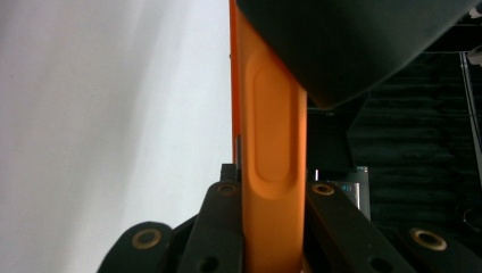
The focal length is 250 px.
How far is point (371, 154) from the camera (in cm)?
255.7
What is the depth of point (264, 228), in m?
0.052
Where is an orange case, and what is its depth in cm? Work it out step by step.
Location: (272, 93)
Edges: (241, 138), (305, 133)
Size in the image = √((305 − 241)² + (138 − 133)²) = 64 px
Actual size ≈ 1.3 cm
Depth = focal length × actual size ÷ size in the image = 250 × 1.3 ÷ 64 = 5.1 cm
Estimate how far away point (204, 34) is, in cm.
29.0
